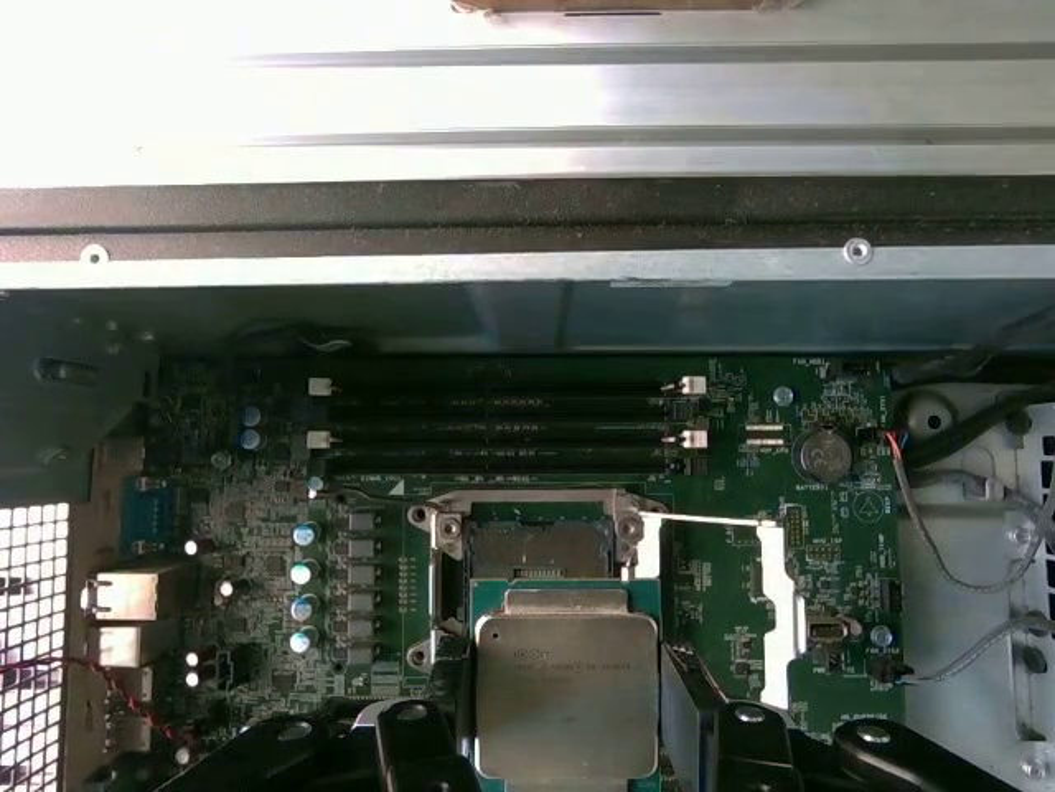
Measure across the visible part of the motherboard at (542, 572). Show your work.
True size ≈ 28.0 cm
Edge pixels: (196, 572), (897, 572)
Apparent size = 897 − 196 = 701 px
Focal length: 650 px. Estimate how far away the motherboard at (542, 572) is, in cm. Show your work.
Depth = focal length × true size / apparent size = 650 × 28.0 / 701 = 26.0 cm
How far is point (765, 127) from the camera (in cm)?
28.5
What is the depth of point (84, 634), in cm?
23.1
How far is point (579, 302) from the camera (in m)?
0.185
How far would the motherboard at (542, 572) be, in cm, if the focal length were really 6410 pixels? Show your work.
Depth = focal length × true size / apparent size = 6410 × 28.0 / 701 = 256.0 cm
